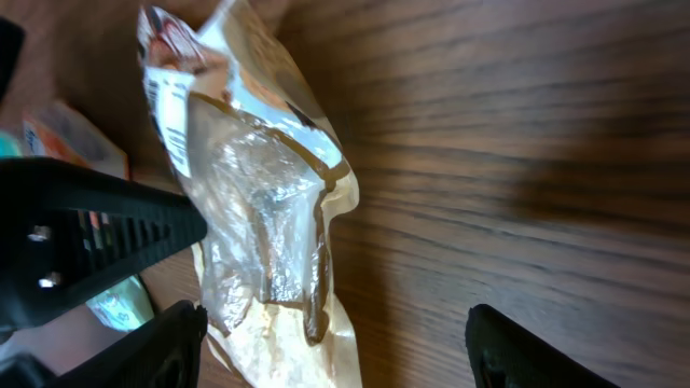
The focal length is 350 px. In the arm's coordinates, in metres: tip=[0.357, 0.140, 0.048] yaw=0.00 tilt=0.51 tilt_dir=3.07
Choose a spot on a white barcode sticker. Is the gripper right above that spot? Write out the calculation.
White barcode sticker: at (168, 82)
Spot straight below the gripper: (406, 237)
Offset right in the image ≈ -0.094 m
Offset up in the image ≈ 0.056 m
Image right, in the arm's axes = (cos(yaw), sin(yaw)) = (cos(0.00), sin(0.00)) = (1.000, 0.000)
Image up, in the arm's axes = (-sin(yaw), cos(yaw)) = (0.000, 1.000)
Move = offset right · image right + offset up · image up = -0.094 · (1.000, 0.000) + 0.056 · (0.000, 1.000) = (-0.094, 0.056) m
Goal = tip + move = (0.357, 0.140) + (-0.094, 0.056) = (0.263, 0.196) m
Distance to move = √((-0.094)² + 0.056²) = 0.109 m
Lined up (within 0.02 m)? 0.109 ≥ 0.02, so no
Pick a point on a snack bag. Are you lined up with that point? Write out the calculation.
Snack bag: at (266, 177)
Spot straight below the gripper: (406, 237)
Offset right in the image ≈ -0.045 m
Offset up in the image ≈ 0.025 m
Image right, in the arm's axes = (cos(yaw), sin(yaw)) = (cos(0.00), sin(0.00)) = (1.000, 0.000)
Image up, in the arm's axes = (-sin(yaw), cos(yaw)) = (0.000, 1.000)
Move = offset right · image right + offset up · image up = -0.045 · (1.000, 0.000) + 0.025 · (0.000, 1.000) = (-0.045, 0.025) m
Goal = tip + move = (0.357, 0.140) + (-0.045, 0.025) = (0.312, 0.165) m
Distance to move = √((-0.045)² + 0.025²) = 0.051 m
Lined up (within 0.02 m)? 0.051 ≥ 0.02, so no
